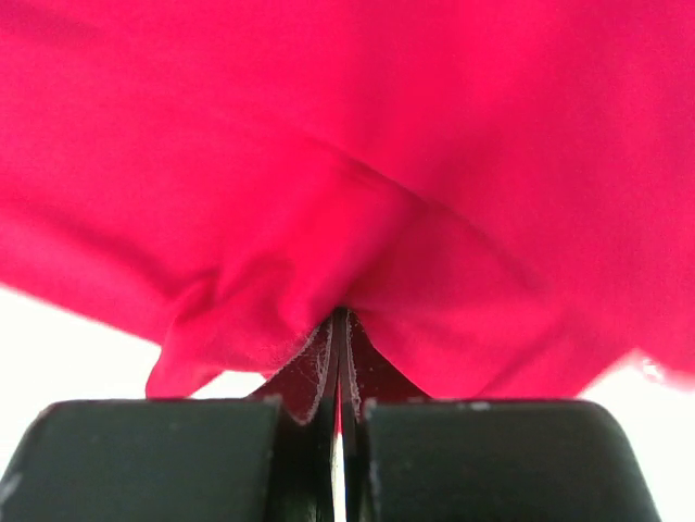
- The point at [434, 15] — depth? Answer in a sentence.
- The point at [434, 15] lies at roughly 11cm from the camera.
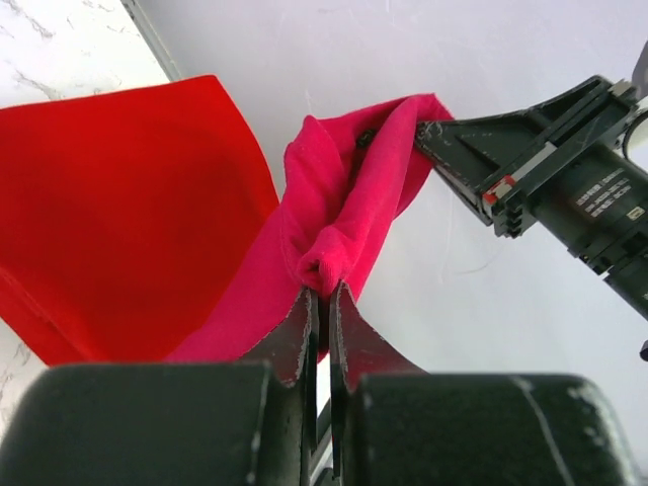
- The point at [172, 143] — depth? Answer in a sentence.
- The point at [172, 143] lies at roughly 37cm from the camera.
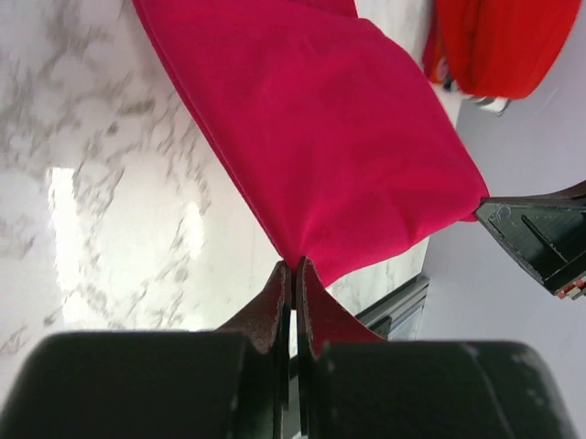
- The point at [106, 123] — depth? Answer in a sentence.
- The point at [106, 123] lies at roughly 22cm from the camera.
